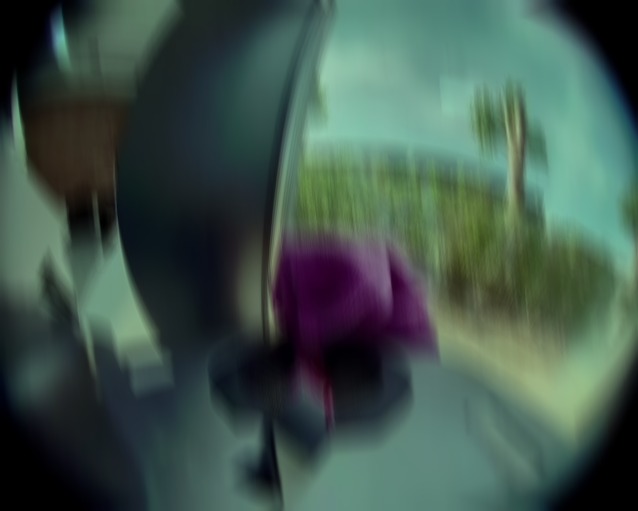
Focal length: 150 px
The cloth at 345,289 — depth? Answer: 7.2 cm
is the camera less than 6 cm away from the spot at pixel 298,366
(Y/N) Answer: N
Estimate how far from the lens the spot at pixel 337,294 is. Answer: 7.4 cm
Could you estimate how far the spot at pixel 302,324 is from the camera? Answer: 7.9 cm
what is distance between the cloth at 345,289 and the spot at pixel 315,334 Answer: 3.2 cm
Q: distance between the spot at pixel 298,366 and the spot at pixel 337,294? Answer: 6.7 cm
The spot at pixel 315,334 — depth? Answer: 7.7 cm
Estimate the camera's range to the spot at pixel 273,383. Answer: 7.0 cm
